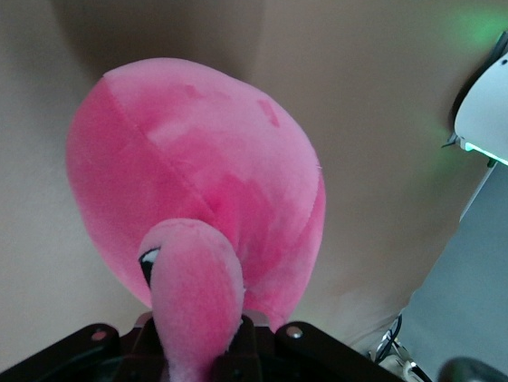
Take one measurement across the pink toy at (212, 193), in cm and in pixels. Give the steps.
Actual span: about 12.1 cm
Edges: (102, 257), (307, 139)
Apparent span = sqrt((307 - 102)^2 + (257 - 139)^2) = 237 px
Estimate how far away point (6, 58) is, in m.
0.24
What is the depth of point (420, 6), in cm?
37.0
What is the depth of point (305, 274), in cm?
16.6
